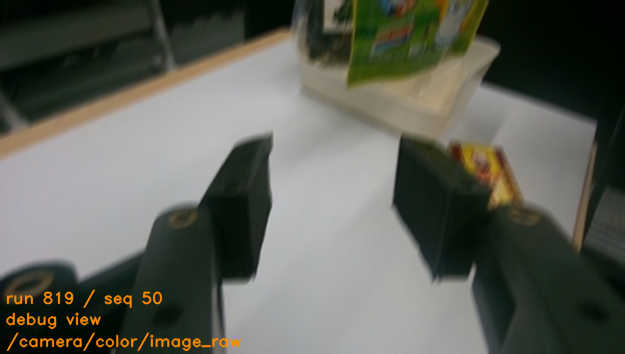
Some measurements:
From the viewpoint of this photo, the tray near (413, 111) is 36.4 cm away.
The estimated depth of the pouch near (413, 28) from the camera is 26.6 cm.
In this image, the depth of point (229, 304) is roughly 23.8 cm.
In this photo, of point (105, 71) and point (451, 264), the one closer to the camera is point (451, 264).
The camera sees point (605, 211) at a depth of 128.7 cm.
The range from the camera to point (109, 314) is 6.4 cm.
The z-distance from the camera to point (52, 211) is 28.9 cm.
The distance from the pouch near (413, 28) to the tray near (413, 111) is 11.3 cm.
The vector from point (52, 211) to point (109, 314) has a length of 29.9 cm.
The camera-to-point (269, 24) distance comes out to 146.9 cm.
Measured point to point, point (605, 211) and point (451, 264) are 166.7 cm apart.
